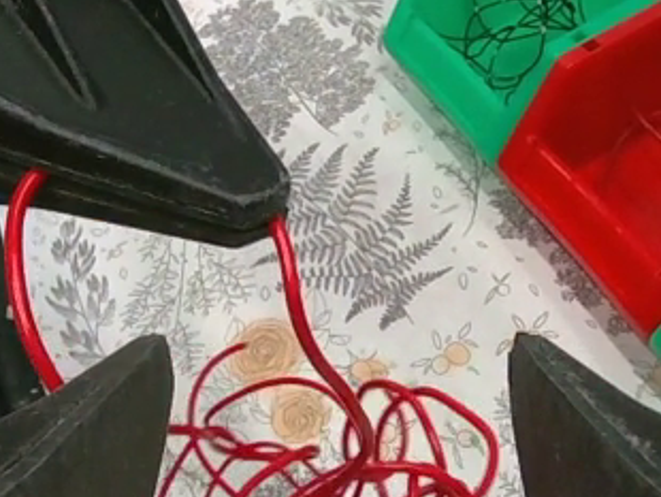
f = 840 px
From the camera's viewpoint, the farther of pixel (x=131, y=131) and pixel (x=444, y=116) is pixel (x=444, y=116).
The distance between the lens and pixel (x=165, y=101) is 14.9 cm.
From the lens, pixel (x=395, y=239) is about 45.0 cm away.
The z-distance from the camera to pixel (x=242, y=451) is 40.0 cm.
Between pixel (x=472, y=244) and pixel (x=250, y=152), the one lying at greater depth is pixel (x=472, y=244).
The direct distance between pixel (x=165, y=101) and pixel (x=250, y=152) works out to 1.8 cm.
